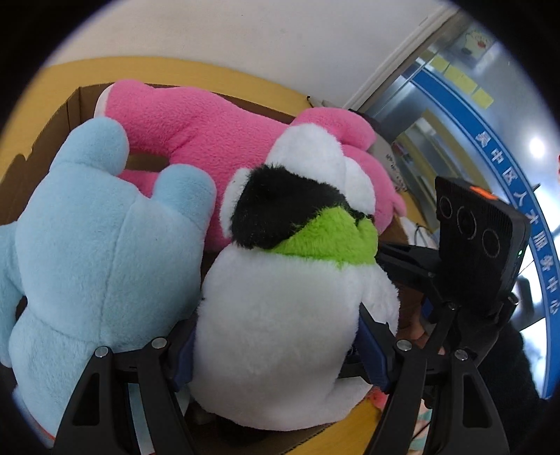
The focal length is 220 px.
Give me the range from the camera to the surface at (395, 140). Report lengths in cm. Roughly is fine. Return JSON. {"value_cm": 72}
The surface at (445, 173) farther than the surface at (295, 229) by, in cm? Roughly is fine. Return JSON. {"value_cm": 46}
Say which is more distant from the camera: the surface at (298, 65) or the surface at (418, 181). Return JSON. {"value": "surface at (418, 181)"}
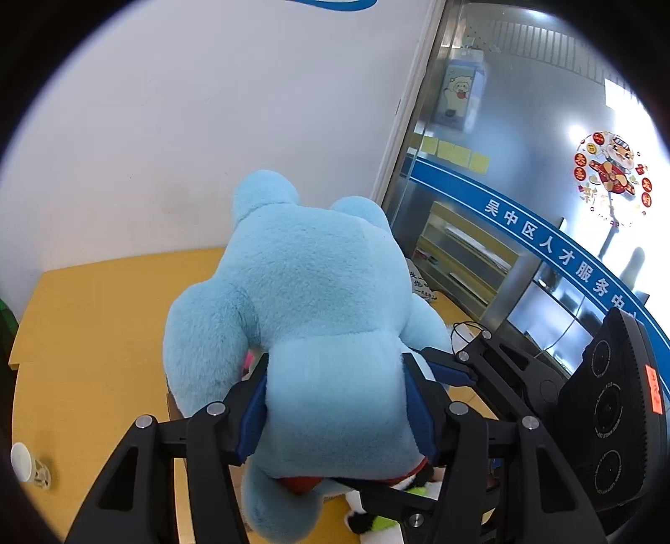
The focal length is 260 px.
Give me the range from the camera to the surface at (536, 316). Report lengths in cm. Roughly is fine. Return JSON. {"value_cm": 59}
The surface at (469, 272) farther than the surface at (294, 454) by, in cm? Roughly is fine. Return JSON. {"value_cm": 69}
